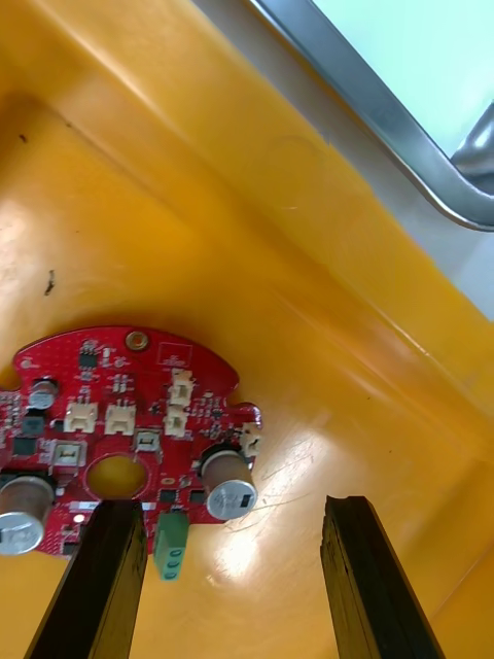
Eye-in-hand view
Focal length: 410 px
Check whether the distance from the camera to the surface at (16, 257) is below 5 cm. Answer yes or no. No.
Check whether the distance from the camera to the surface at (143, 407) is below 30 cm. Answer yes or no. Yes.
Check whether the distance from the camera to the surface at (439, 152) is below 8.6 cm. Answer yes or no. No.
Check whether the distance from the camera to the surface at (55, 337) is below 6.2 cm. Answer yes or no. No.
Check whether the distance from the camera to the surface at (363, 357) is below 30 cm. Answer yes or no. Yes.
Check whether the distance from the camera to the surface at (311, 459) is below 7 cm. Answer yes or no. No.
